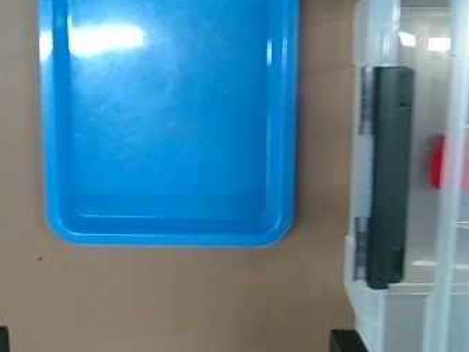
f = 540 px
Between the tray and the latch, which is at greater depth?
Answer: the tray
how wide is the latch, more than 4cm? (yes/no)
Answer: no
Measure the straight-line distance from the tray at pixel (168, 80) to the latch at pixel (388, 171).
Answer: around 26.2cm
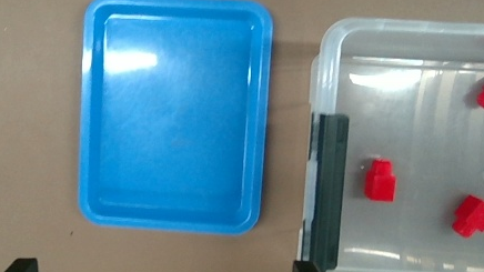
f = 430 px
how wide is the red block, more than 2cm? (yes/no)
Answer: yes
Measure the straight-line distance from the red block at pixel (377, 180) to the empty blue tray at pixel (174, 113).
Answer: around 30.4cm
